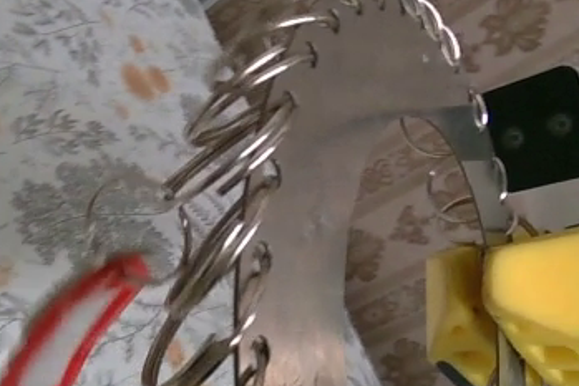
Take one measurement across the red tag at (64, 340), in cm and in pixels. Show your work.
Physical size ≈ 3.7 cm
Edges: (33, 319), (86, 355)
Apparent size = √((86 - 33)² + (355 - 319)²) = 64 px
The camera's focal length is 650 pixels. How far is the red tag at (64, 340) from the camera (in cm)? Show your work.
Depth = focal length · physical size / apparent size = 650 · 3.7 / 64 = 37.6 cm
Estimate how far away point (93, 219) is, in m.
0.439
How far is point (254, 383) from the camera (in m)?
0.091
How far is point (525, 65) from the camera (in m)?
0.673
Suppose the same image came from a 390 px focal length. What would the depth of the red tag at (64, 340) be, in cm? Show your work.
Depth = focal length · physical size / apparent size = 390 · 3.7 / 64 = 22.5 cm
